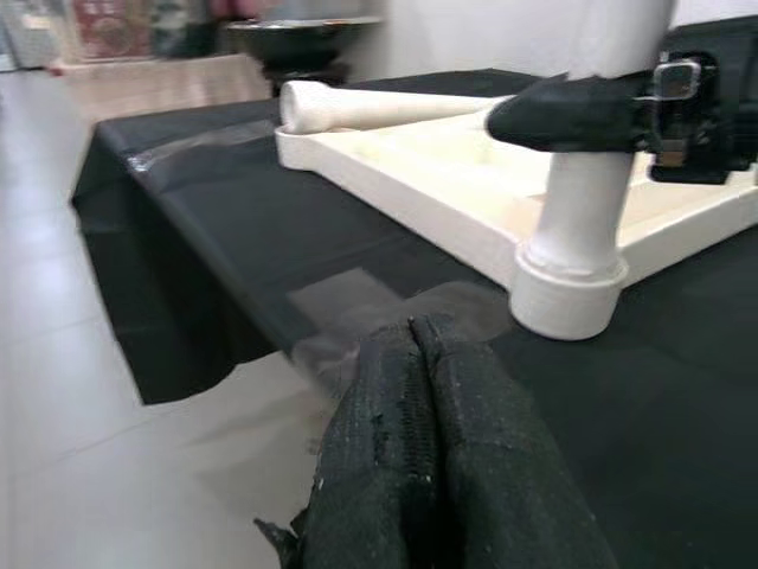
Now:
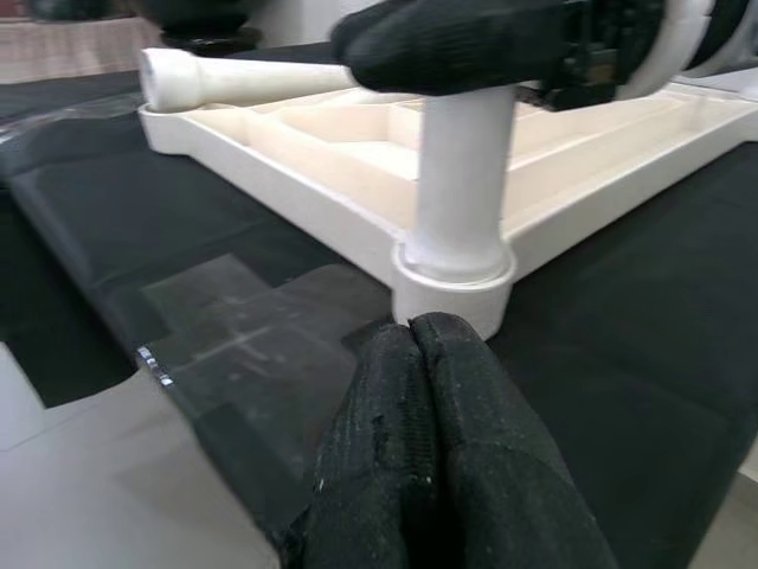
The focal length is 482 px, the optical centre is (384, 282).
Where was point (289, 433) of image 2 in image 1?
hidden
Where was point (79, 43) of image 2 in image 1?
[190, 77]
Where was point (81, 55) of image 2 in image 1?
[190, 88]
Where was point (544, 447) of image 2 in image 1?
on the gripper
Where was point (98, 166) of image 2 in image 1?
[232, 186]
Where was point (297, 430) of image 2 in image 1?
hidden
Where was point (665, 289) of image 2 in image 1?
out of view
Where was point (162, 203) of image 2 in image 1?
[293, 220]
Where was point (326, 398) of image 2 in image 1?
hidden
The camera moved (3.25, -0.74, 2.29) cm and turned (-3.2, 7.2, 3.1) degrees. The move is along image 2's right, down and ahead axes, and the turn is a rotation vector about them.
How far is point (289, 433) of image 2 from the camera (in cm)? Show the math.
In image 1: hidden, so can't triangulate
Depth by eye ≈ 16.4 cm
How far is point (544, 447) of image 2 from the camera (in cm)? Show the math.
In image 1: it moves with the camera, so can't triangulate
Depth by eye ≈ 6.3 cm
